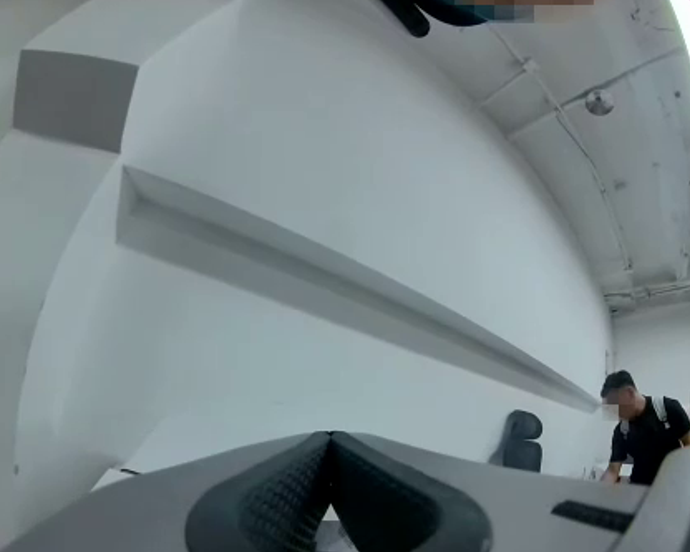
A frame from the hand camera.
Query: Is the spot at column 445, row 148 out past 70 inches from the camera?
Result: No
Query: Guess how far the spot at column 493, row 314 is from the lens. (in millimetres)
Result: Approximately 937 millimetres
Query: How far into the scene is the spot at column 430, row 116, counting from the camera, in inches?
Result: Approximately 42.9 inches
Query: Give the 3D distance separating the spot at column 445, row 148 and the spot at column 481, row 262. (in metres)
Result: Approximately 0.539 metres
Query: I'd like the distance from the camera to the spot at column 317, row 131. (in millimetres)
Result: Approximately 720 millimetres
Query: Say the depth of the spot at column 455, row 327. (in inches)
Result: Approximately 38.5 inches
